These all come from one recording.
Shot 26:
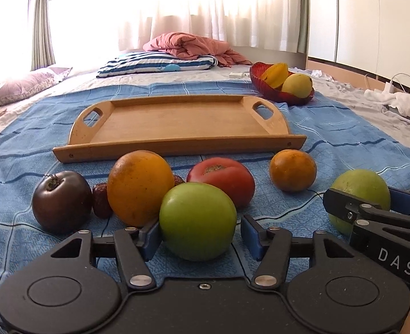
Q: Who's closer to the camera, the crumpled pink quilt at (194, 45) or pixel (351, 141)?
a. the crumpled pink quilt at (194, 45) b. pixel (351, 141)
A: b
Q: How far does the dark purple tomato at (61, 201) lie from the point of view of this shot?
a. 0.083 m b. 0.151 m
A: b
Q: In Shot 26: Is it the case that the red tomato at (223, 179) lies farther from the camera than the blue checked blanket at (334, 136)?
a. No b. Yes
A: a
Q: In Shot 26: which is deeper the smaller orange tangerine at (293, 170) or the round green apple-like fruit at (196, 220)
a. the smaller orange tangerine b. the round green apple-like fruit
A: a
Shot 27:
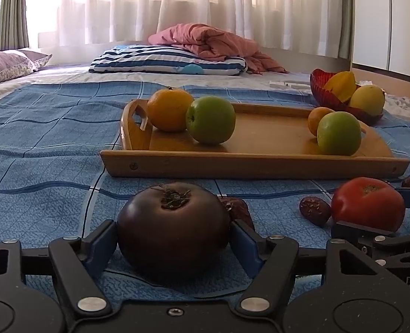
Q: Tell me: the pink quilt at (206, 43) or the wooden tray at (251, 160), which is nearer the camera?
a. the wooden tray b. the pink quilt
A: a
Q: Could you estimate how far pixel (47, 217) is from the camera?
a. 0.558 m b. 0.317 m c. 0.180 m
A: c
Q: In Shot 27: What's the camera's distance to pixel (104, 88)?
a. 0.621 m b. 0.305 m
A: a
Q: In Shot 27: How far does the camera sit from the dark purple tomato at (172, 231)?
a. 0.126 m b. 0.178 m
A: a
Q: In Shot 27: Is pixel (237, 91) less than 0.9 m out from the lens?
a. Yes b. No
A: a
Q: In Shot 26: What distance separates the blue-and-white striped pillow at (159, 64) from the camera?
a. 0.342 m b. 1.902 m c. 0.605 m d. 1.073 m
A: d
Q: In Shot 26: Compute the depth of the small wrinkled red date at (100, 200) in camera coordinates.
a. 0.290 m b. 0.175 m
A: b
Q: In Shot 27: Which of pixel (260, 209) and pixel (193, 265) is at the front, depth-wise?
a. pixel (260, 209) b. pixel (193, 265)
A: b
